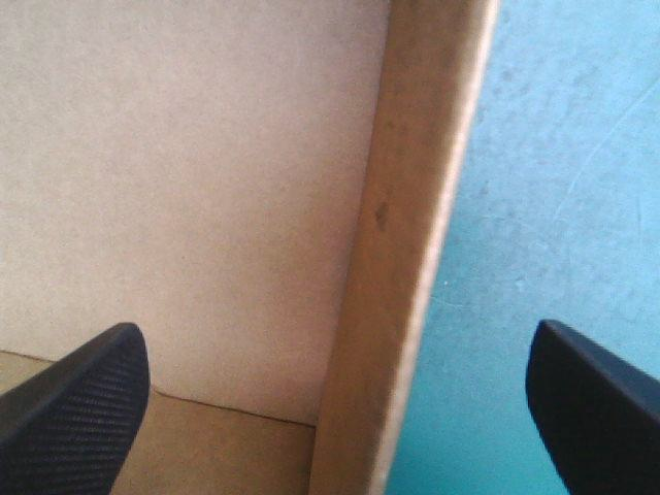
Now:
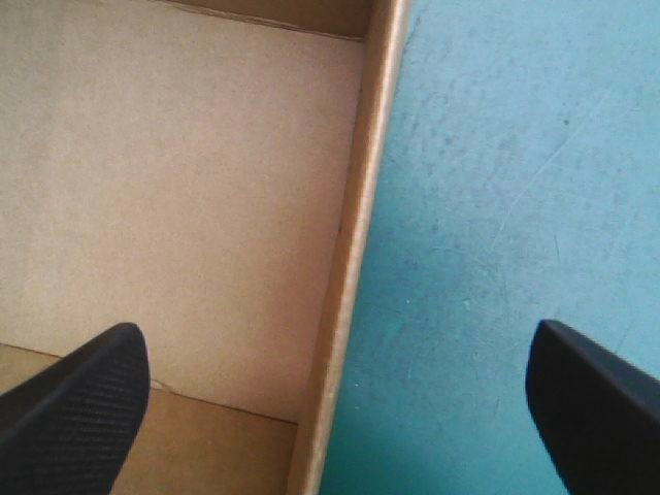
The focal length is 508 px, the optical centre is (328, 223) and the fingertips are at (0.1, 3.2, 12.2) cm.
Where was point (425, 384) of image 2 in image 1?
[463, 377]
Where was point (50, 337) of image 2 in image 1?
[4, 331]
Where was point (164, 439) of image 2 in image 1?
[153, 444]
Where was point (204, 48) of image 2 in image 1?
out of view
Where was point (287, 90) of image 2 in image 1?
[287, 6]
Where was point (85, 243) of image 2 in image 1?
[34, 218]
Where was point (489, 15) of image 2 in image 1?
out of view
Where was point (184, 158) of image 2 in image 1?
[151, 105]
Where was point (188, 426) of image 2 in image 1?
[181, 429]
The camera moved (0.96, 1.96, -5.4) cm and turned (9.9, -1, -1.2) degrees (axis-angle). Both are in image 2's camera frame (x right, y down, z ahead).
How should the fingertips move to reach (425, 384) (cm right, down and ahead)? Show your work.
Same point in image 1: (463, 377)
Lens distortion: small
Without the rotation = (463, 377) rotated by (-9.9, 1, 1.2) degrees = (478, 484)
Disparity in y = 484 − 384 = 100 px
Pixels from centre = 484 − 223 = 261 px
Depth = (focal length × move down − pixels from centre × move ahead) ÷ disparity = (508 × 1.96 − 261 × (-5.4)) ÷ 100 = (995.68 − (-1409.4)) ÷ 100 = 2405.08 ÷ 100 = 24.1 cm
Right of the camera = (x − centre x) × depth ÷ focal length = (425 − 328) × 24.1 ÷ 508 = 4.6 cm
Down from the camera = (y − centre y) × depth ÷ focal length = (384 − 223) × 24.1 ÷ 508 = 7.6 cm
From the fingertips = (right, down, depth) − fingertips = (4.6, 7.6, 24.1) − (0.1, 3.2, 12.2) = (4.5, 4.4, 11.9) cm
Between the fingers? no
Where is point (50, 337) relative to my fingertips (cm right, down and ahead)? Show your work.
Same point in image 1: (4, 331)
Lens distortion: small
Without the rotation = (4, 331) rotated by (-9.9, 1, 1.2) degrees = (-3, 418)
Disparity in y = 418 − 337 = 81 px
Pixels from centre = 418 − 223 = 195 px
Depth = (focal length × move down − pixels from centre × move ahead) ÷ disparity = (508 × 1.96 − 195 × (-5.4)) ÷ 81 = (995.68 − (-1053)) ÷ 81 = 2048.68 ÷ 81 = 25.3 cm
Right of the camera ≈ -13.7 cm
Down from the camera ≈ 5.6 cm
From the fingertips = (right, down, depth) − fingertips = (-13.7, 5.6, 25.3) − (0.1, 3.2, 12.2) = (-13.8, 2.4, 13.1) cm
Between the fingers? no
